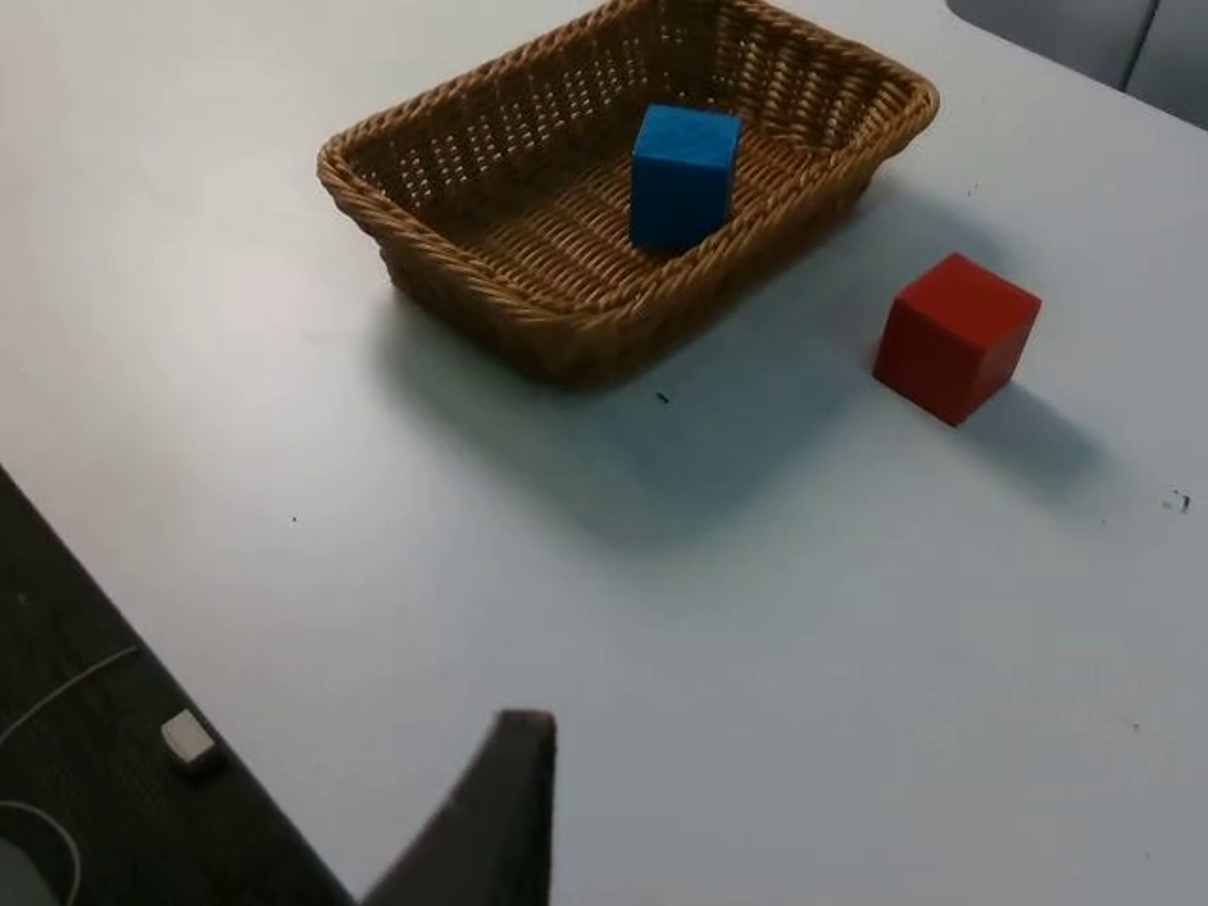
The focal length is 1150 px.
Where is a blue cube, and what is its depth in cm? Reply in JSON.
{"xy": [680, 176], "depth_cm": 57.1}
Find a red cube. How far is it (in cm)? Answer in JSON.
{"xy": [956, 336], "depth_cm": 51.2}
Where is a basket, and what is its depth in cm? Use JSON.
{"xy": [495, 285], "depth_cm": 49.2}
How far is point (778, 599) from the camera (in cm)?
47.3
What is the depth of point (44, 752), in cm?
123.2
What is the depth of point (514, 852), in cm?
8.6
